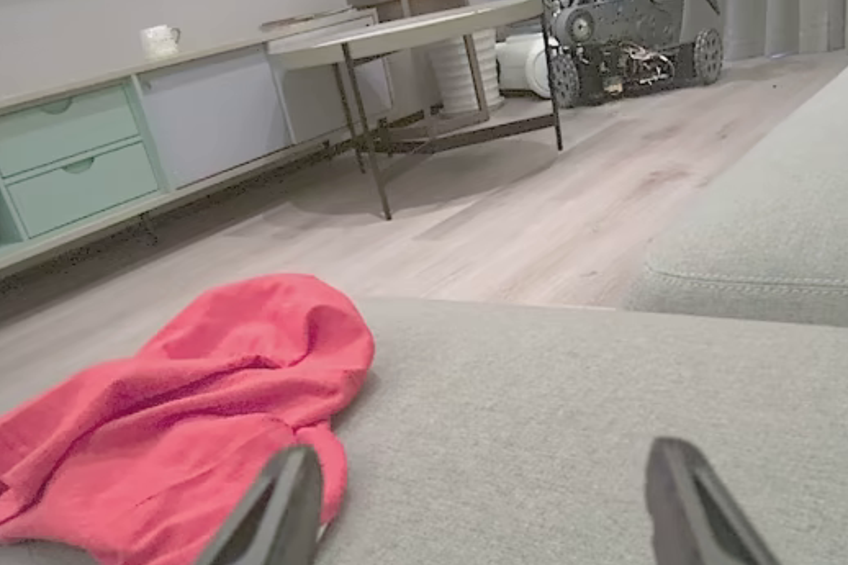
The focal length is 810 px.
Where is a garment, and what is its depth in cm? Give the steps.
Location: (161, 429)
Opposite edges: (46, 541), (374, 342)
Apparent span = √((374 − 46)² + (541 − 342)²) = 384 px
True span ≈ 17.7 cm
Distance from the camera = focal length × true span ÷ apparent span = 810 × 17.7 ÷ 384 = 37.3 cm
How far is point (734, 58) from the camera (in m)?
3.470
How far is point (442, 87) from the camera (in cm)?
344.2
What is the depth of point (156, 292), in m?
1.992
